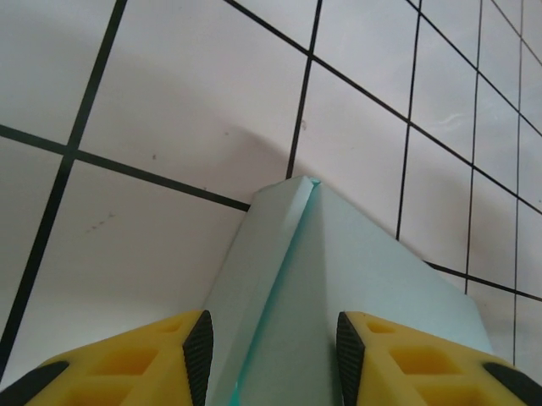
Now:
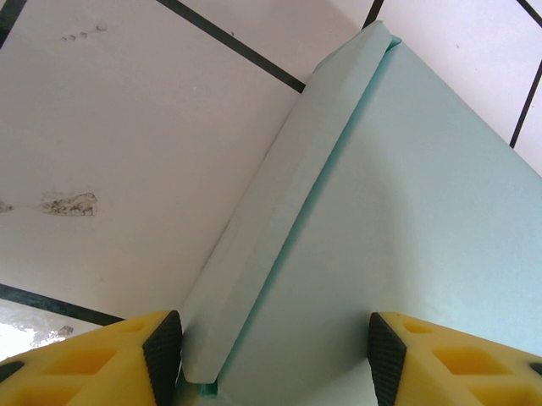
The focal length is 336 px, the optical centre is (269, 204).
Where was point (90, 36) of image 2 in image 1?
[106, 222]
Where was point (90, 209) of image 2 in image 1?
hidden
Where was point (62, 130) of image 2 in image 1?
[98, 300]
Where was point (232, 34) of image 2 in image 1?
[204, 188]
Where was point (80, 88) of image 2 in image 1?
[105, 264]
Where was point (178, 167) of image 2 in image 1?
[186, 298]
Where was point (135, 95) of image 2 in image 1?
[146, 255]
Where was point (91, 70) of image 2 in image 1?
[111, 248]
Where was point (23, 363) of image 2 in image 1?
on the gripper
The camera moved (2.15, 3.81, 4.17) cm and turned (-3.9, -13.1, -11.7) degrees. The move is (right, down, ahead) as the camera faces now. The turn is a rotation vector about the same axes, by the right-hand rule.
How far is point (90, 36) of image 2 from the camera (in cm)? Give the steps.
Same point in image 1: (106, 222)
Lens distortion: small
Without the rotation = (106, 222) rotated by (3.9, 13.1, 11.7) degrees = (194, 175)
Parallax in y = 175 − 36 = 139 px
Pixels from centre = 175 − 204 = -29 px
Depth = (focal length × move down − pixels from centre × move ahead) / parallax = (336 × 3.81 − (-29) × 4.17) / 139 = (1280.16 − (-120.93)) / 139 = 1401.09 / 139 = 10.1 cm
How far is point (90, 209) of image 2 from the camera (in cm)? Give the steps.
Same point in image 1: hidden, so can't triangulate
Estimated depth ≈ 10.2 cm
